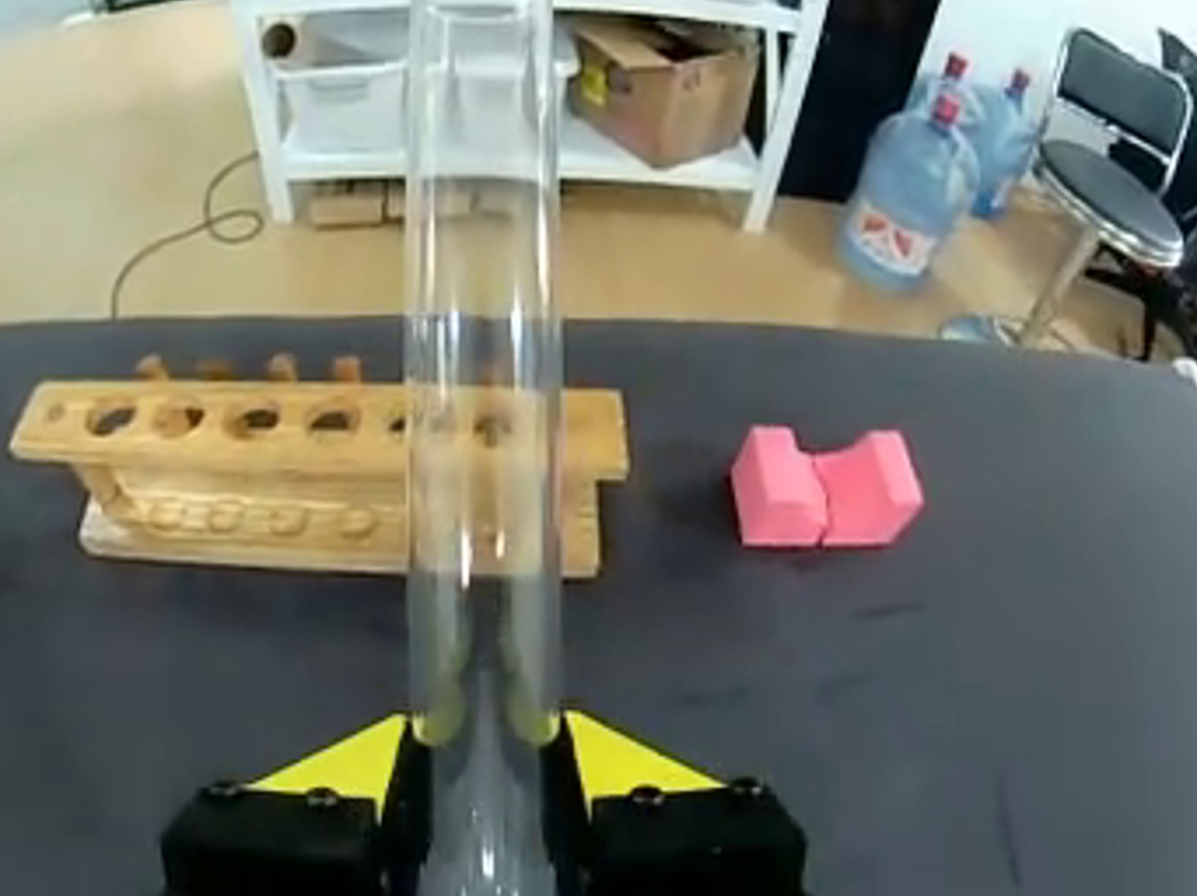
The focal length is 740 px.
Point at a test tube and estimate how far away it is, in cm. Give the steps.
Location: (477, 85)
Opposite edges: (411, 549), (558, 549)
Apparent size = 558 - 411 = 147 px
Physical size ≈ 1.9 cm
Distance from the camera = focal length × physical size / apparent size = 740 × 1.9 / 147 = 9.6 cm
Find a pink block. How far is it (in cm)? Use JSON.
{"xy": [775, 481], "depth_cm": 30.9}
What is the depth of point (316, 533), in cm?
31.4
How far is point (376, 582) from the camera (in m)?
0.317
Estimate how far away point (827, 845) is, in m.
0.252
